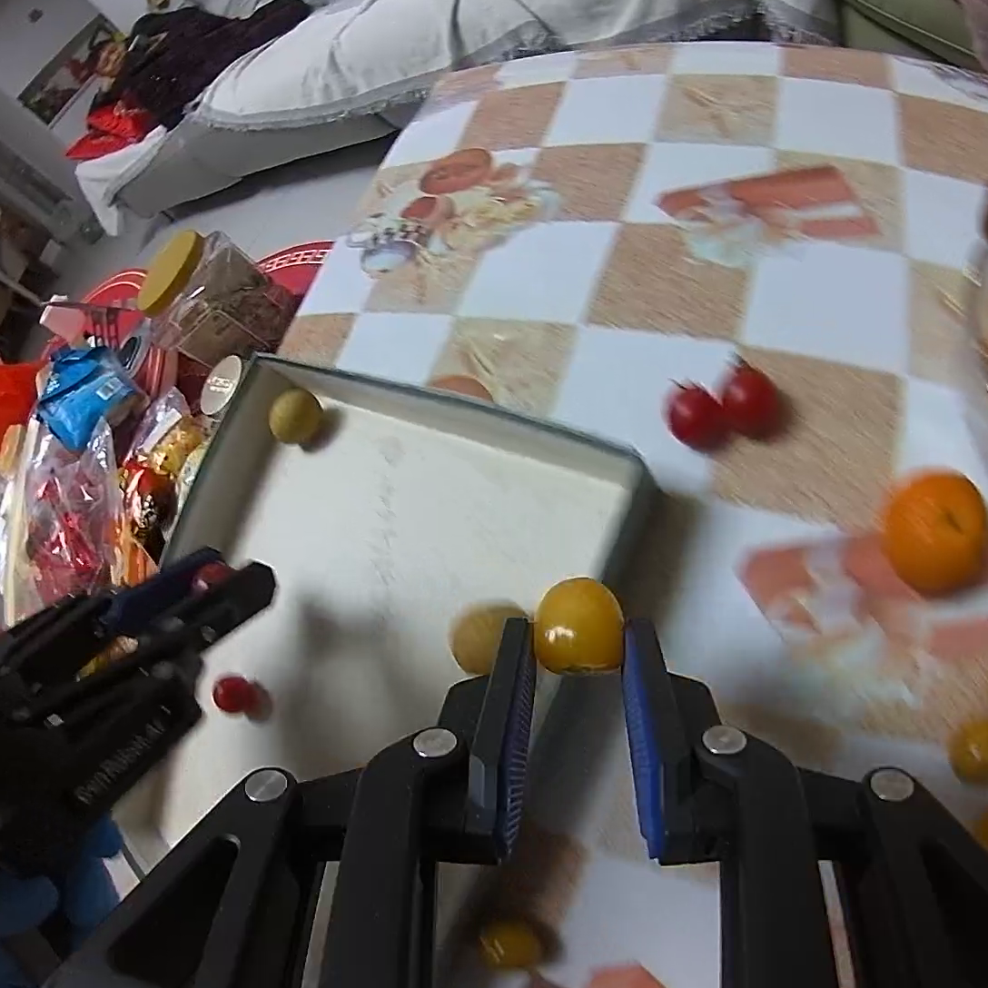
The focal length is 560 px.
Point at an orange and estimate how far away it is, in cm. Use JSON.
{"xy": [933, 520], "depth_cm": 13.5}
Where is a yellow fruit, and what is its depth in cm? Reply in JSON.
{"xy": [979, 750], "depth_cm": 11.9}
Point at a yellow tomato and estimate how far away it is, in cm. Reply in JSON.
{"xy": [580, 619], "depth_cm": 11.4}
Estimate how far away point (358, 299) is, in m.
0.282
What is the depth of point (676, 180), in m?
0.239
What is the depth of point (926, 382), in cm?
17.4
